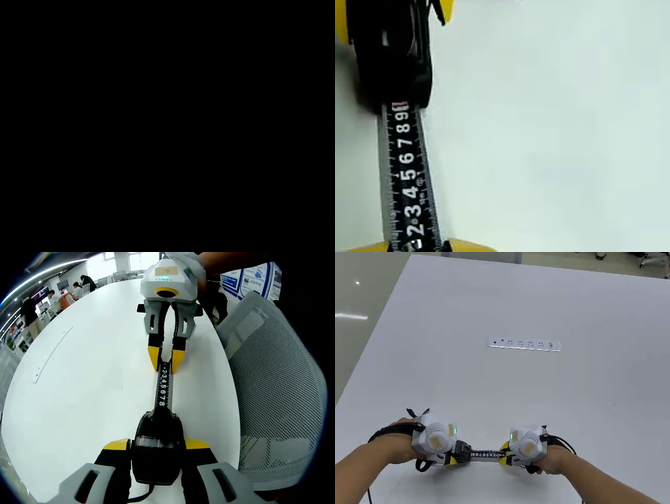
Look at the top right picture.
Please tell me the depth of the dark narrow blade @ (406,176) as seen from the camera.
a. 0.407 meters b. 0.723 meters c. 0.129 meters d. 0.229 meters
c

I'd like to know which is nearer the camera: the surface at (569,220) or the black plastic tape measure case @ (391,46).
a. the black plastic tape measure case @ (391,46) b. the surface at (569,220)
a

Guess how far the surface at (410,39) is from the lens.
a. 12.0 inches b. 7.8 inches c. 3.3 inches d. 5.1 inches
d

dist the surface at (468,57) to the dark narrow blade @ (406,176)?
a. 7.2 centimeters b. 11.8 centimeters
b

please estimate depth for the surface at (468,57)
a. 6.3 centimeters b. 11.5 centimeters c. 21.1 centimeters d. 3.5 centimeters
c

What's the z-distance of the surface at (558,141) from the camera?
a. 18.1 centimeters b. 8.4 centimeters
a

